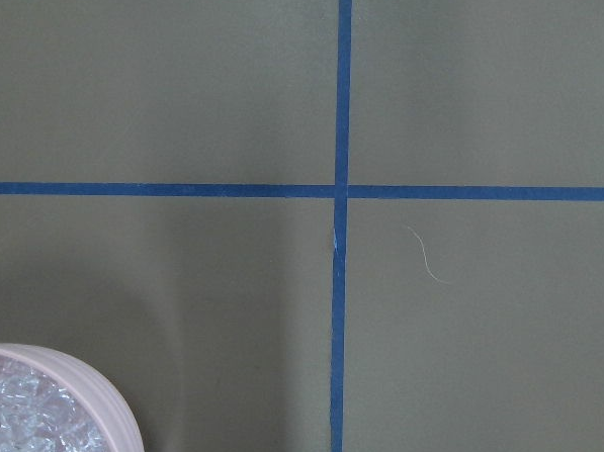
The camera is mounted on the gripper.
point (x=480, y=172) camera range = 0.36 meters.
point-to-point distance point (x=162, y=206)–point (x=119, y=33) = 0.14 meters.
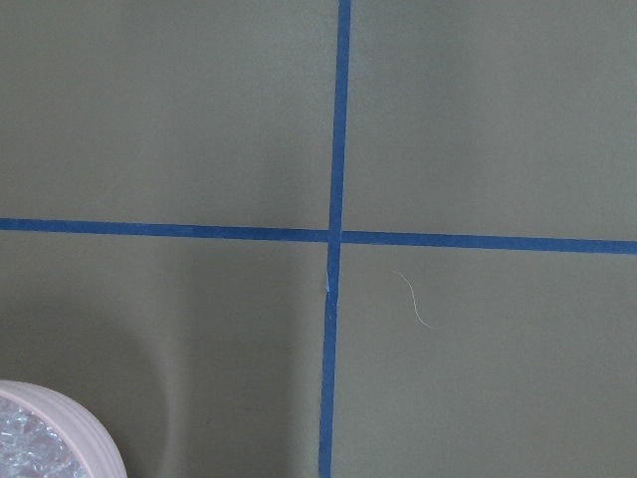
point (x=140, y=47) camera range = 0.39 meters.
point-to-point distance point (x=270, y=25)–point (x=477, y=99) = 0.18 meters.
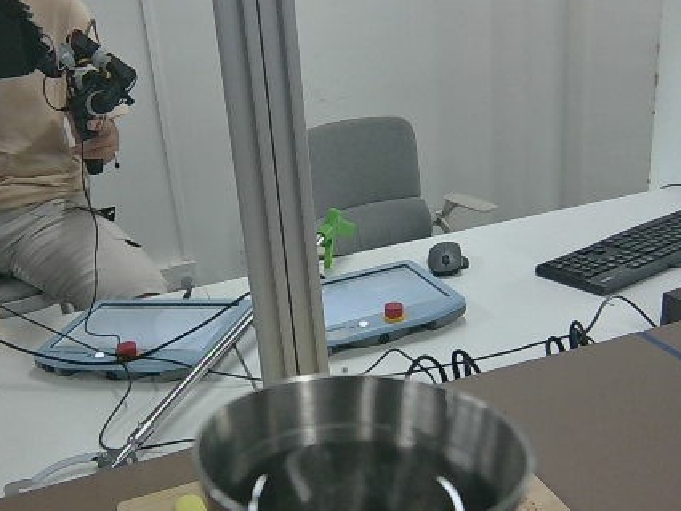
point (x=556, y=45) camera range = 2.61 meters.
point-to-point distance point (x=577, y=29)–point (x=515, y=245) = 1.39 meters.
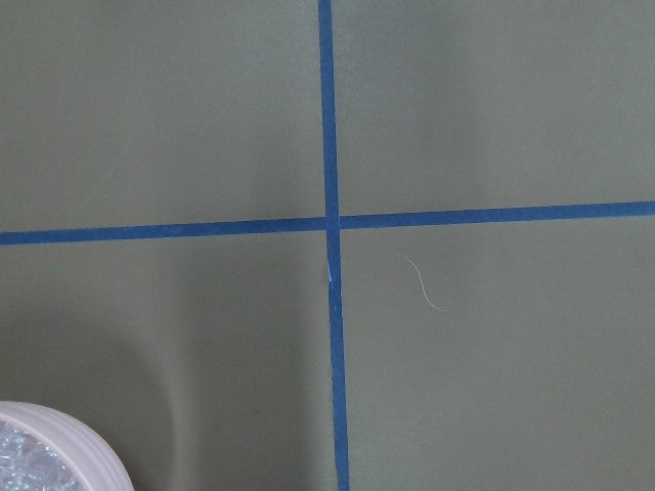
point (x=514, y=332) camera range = 0.35 meters.
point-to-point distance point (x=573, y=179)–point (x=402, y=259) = 0.14 meters.
